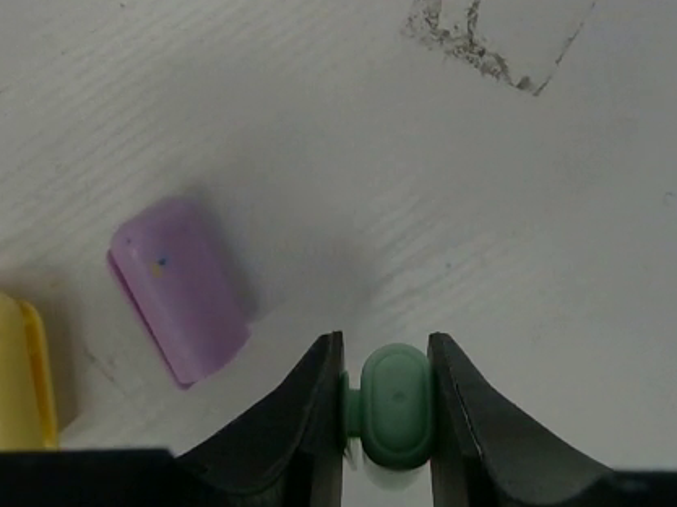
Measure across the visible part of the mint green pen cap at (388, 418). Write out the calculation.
Physical size: about 2.4 cm
Endpoints: (388, 346), (388, 468)
Size in pixels = 468 - 346 = 122 px
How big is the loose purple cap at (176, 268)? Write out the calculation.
Physical size: about 4.1 cm
Endpoints: (143, 209), (228, 360)
Size in pixels = sqrt((228 - 143)^2 + (360 - 209)^2) = 173 px
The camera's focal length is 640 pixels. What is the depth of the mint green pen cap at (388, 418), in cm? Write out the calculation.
Distance from the camera = focal length * physical size / size in pixels = 640 * 2.4 / 122 = 12.6 cm
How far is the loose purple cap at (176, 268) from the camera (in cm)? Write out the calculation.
Distance from the camera = focal length * physical size / size in pixels = 640 * 4.1 / 173 = 15.2 cm
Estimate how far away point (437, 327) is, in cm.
18.7
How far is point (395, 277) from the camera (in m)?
0.18
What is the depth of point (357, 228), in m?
0.17
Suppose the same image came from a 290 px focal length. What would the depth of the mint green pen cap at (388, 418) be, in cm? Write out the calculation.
Distance from the camera = focal length * physical size / size in pixels = 290 * 2.4 / 122 = 5.7 cm
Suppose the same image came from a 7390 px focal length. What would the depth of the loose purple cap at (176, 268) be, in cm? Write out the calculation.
Distance from the camera = focal length * physical size / size in pixels = 7390 * 4.1 / 173 = 175.1 cm
